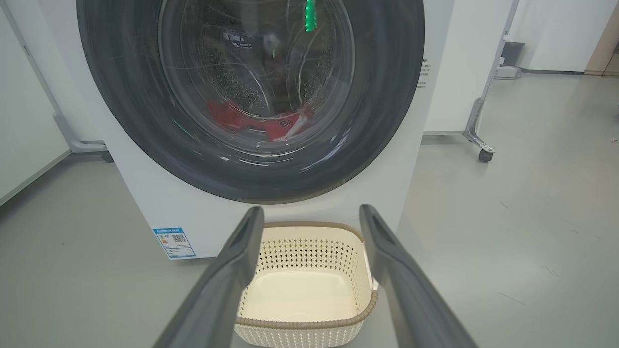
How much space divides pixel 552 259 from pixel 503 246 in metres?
0.12

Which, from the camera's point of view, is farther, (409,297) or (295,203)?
(295,203)

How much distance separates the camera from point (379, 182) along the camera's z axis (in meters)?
0.51

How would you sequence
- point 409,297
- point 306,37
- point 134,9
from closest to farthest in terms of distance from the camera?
1. point 409,297
2. point 134,9
3. point 306,37

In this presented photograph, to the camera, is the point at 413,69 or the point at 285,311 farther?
the point at 285,311

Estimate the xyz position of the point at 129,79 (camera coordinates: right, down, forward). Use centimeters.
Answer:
(-26.1, -13.7, 34.9)

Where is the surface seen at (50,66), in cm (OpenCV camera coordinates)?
(-92.1, -38.4, 82.4)

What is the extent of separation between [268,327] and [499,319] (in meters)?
0.48

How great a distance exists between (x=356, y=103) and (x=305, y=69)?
0.373 ft

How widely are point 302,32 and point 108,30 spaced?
268mm

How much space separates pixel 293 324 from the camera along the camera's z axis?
344mm

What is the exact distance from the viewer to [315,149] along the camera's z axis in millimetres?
439

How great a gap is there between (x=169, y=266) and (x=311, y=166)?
46.3 cm

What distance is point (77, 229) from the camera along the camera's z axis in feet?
2.28

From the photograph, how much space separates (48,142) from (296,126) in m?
1.03

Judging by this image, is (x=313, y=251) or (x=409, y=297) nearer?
(x=409, y=297)

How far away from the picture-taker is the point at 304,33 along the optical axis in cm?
39.6

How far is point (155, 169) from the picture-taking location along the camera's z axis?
0.45 meters

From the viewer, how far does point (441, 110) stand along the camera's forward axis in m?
1.06

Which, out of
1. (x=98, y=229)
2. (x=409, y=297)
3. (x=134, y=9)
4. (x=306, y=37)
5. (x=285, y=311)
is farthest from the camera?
(x=98, y=229)

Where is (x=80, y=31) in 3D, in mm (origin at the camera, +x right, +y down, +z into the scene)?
(-295, -185, 303)

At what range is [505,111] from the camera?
5.142 ft

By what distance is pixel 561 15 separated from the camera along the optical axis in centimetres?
208.1
